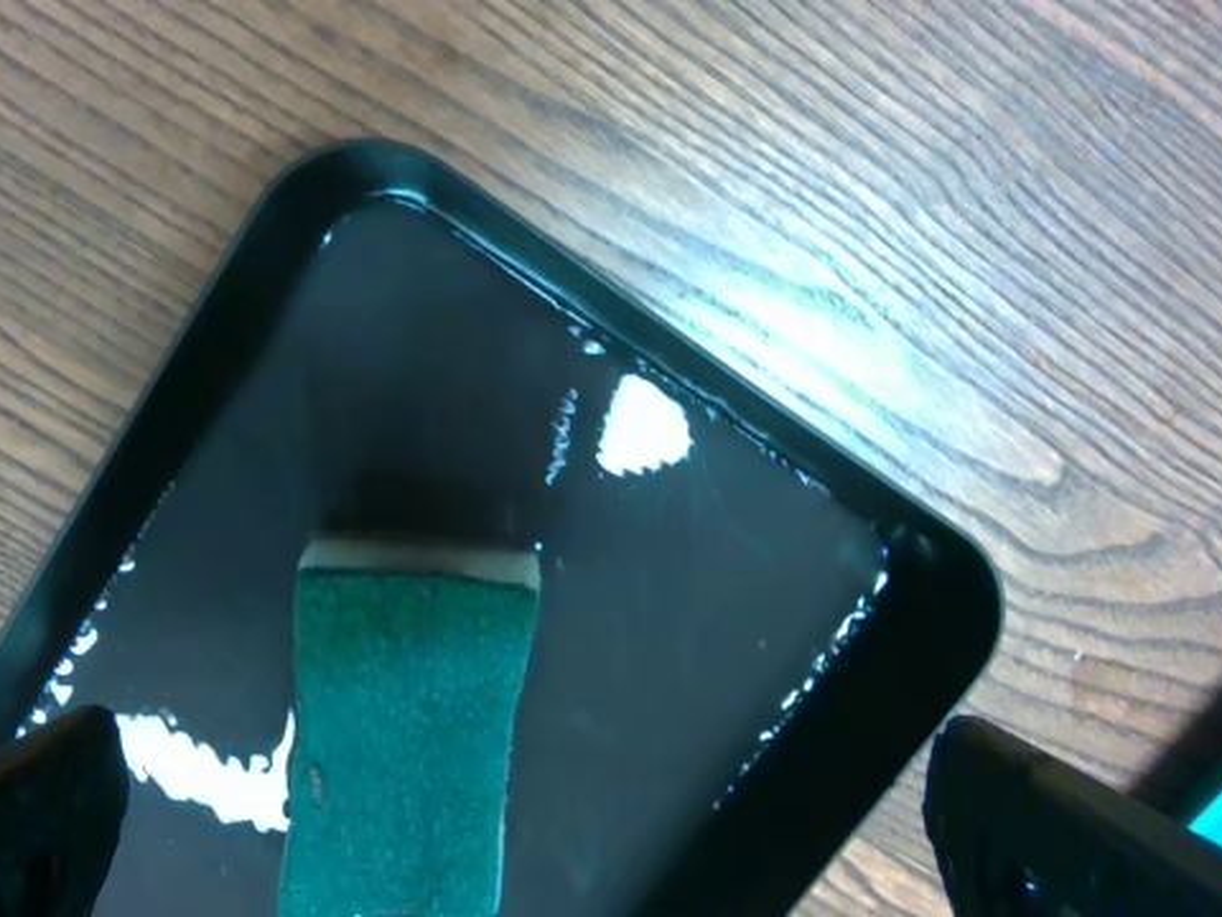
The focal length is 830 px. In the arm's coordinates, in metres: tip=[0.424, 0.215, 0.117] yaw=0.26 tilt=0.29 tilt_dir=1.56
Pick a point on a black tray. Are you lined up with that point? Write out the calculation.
Black tray: pixel (418, 380)
Where the gripper would land: (487, 507)
Offset right in the picture ≈ -0.017 m
Offset up in the picture ≈ 0.033 m
Picture right, in the arm's axes = (cos(yaw), sin(yaw)) = (cos(0.26), sin(0.26)) = (0.966, 0.257)
Picture up, in the arm's axes = (-sin(yaw), cos(yaw)) = (-0.257, 0.966)
Move = offset right * picture right + offset up * picture up = -0.017 * (0.966, 0.257) + 0.033 * (-0.257, 0.966) = (-0.025, 0.028) m
Goal = tip + move = (0.424, 0.215) + (-0.025, 0.028) = (0.399, 0.243) m
Distance to move = sqrt((-0.025)^2 + 0.028^2) = 0.038 m
Lined up (within 0.02 m)? 0.038 >= 0.02, so no
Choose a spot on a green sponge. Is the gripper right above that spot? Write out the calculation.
Green sponge: pixel (413, 620)
Where the gripper would land: (487, 507)
Offset right in the picture ≈ -0.017 m
Offset up in the picture ≈ -0.018 m
Picture right, in the arm's axes = (cos(yaw), sin(yaw)) = (cos(0.26), sin(0.26)) = (0.966, 0.257)
Picture up, in the arm's axes = (-sin(yaw), cos(yaw)) = (-0.257, 0.966)
Move = offset right * picture right + offset up * picture up = -0.017 * (0.966, 0.257) + (-0.018) * (-0.257, 0.966) = (-0.012, -0.022) m
Goal = tip + move = (0.424, 0.215) + (-0.012, -0.022) = (0.412, 0.193) m
Distance to move = sqrt((-0.012)^2 + (-0.022)^2) = 0.025 m
Lined up (within 0.02 m)? 0.025 >= 0.02, so no
